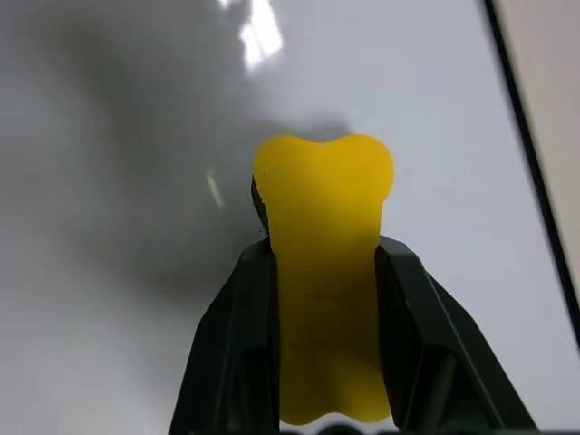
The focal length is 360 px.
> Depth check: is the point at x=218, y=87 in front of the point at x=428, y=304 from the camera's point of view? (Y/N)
N
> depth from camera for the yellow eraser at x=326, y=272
about 8.3 cm
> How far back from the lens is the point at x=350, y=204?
about 8.3 cm
